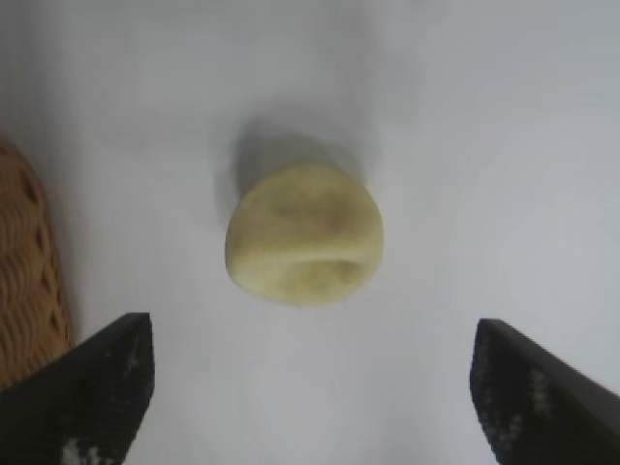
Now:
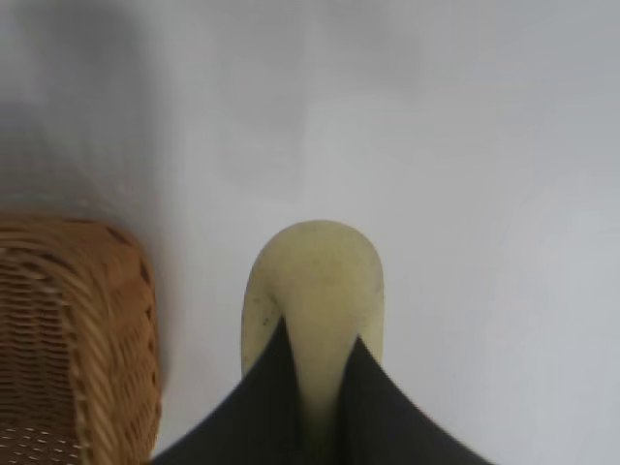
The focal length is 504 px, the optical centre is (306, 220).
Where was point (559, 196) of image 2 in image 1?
[520, 67]
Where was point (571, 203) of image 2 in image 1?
[534, 76]
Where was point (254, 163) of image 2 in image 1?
[159, 51]
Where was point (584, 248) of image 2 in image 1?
[551, 130]
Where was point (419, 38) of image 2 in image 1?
out of view
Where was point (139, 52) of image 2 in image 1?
out of view
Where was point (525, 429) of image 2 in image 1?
hidden
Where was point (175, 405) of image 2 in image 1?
hidden
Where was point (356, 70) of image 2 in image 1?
out of view
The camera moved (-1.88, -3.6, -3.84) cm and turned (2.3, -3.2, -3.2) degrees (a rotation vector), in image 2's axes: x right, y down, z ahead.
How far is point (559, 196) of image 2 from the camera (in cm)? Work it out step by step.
In image 1: (520, 67)
Lens distortion: small
Corrected for the turn = (520, 67) rotated by (-2.3, 3.2, 3.2) degrees = (559, 98)
Disparity in y = 98 - 196 = -98 px
Pixels from centre = 98 - 220 = -122 px
Depth = (focal length * move down - pixels from centre * move ahead) / disparity = (504 * (-3.6) - (-122) * (-3.84)) / (-98) = (-1814.4 - 468.48) / (-98) = -2282.88 / (-98) = 23.3 cm
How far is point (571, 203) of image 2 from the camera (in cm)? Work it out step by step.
In image 1: (534, 76)
Lens distortion: small
Corrected for the turn = (534, 76) rotated by (-2.3, 3.2, 3.2) degrees = (574, 108)
Disparity in y = 108 - 203 = -95 px
Pixels from centre = 108 - 220 = -112 px
Depth = (focal length * move down - pixels from centre * move ahead) / disparity = (504 * (-3.6) - (-112) * (-3.84)) / (-95) = (-1814.4 - 430.08) / (-95) = -2244.48 / (-95) = 23.6 cm
